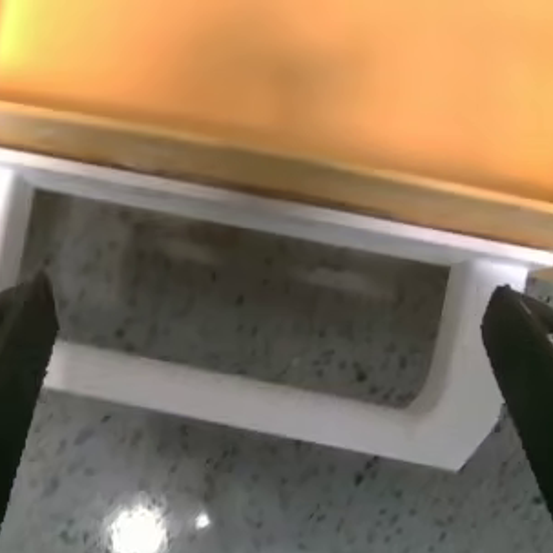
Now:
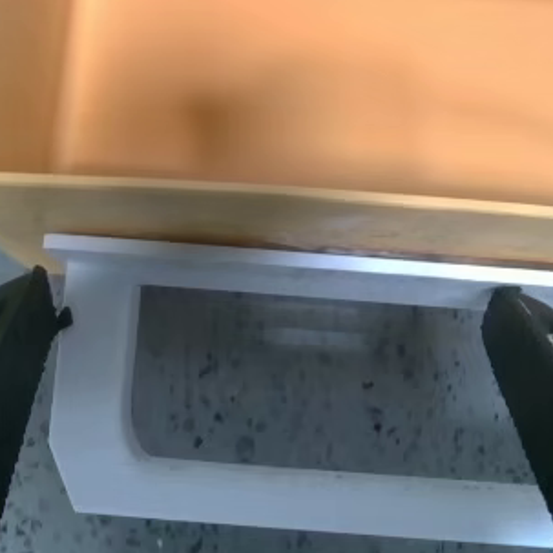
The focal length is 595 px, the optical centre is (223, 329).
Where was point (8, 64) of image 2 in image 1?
out of view
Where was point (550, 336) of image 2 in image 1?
on the gripper
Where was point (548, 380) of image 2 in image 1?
on the gripper
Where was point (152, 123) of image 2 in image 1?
out of view
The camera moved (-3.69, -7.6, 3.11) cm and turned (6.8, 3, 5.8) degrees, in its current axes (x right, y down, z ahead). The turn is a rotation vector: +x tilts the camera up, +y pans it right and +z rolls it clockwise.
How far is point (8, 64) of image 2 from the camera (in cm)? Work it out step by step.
Same point in image 1: out of view, so can't triangulate
Depth ~ 12.6 cm
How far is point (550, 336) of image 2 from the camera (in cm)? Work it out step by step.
Same point in image 1: it moves with the camera, so can't triangulate
Depth ~ 10.2 cm
